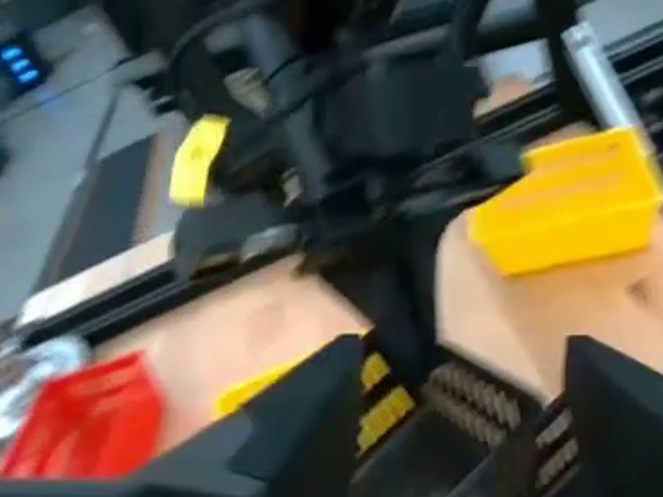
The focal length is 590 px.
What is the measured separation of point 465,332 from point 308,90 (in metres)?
0.279

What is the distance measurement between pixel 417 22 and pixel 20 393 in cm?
67.5

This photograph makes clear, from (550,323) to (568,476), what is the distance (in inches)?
5.23

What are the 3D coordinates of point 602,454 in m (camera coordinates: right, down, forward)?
(0.041, 0.031, 0.083)

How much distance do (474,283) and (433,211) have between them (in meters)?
0.248

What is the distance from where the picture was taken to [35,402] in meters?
0.562

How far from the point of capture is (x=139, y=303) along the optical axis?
703 mm

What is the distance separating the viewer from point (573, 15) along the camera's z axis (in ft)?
1.893

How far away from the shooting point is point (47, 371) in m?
0.628

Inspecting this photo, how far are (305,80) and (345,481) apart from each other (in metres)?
0.212

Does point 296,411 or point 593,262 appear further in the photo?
point 593,262

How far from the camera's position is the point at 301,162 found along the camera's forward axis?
26.9cm

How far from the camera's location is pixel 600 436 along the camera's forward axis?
0.273ft

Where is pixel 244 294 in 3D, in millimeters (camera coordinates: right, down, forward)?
(-93, 51, 656)

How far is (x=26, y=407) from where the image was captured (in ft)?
1.972

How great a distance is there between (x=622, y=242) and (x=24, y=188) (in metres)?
4.395

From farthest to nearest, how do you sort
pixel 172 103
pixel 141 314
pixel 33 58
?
pixel 33 58
pixel 172 103
pixel 141 314

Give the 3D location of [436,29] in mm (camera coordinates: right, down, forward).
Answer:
(154, -316, 839)

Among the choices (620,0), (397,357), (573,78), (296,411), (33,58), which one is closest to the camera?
(296,411)

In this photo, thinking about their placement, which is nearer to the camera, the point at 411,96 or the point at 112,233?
the point at 411,96

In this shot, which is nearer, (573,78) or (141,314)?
(573,78)

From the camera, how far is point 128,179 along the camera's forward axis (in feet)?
11.715

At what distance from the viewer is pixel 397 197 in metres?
0.275
